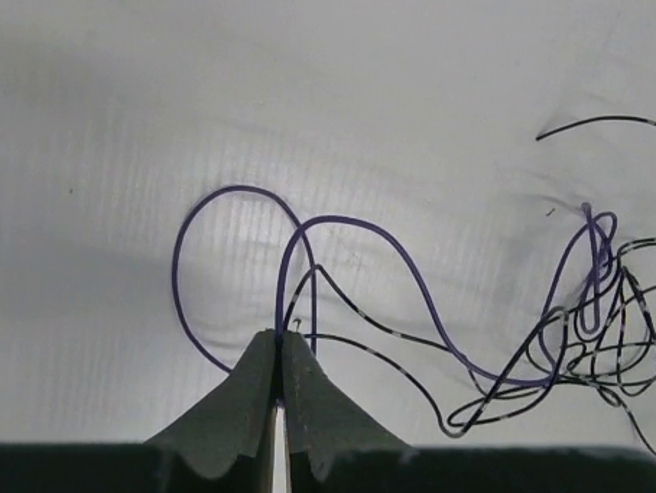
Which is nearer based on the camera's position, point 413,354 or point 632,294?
point 413,354

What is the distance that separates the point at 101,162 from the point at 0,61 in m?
0.044

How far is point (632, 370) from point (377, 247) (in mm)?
146

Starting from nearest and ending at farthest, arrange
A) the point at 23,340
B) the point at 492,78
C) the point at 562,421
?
1. the point at 23,340
2. the point at 492,78
3. the point at 562,421

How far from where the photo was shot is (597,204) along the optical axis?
0.256 metres

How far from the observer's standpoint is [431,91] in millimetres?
224

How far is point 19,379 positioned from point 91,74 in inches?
4.27

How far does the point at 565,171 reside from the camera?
0.249m

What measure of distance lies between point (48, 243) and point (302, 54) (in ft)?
0.369

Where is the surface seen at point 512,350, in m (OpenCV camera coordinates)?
(0.079, 0.046, 0.249)

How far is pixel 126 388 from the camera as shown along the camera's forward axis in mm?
196

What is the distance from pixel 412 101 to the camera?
0.222 metres

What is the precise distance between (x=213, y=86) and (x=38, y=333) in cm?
10.6

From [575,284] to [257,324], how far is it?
0.145 m

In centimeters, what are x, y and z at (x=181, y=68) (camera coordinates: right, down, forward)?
(-5.2, -6.1, 19.3)

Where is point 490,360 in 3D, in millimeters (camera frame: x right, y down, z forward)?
(69, 50, 246)

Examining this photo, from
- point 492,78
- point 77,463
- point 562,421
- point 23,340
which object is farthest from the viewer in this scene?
point 562,421

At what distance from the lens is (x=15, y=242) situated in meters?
0.179

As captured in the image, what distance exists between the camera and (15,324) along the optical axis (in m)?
0.182

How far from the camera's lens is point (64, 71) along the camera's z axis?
180 millimetres

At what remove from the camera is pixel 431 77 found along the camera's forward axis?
0.734 feet

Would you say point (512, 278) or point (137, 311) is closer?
point (137, 311)

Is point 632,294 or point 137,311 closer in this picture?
point 137,311
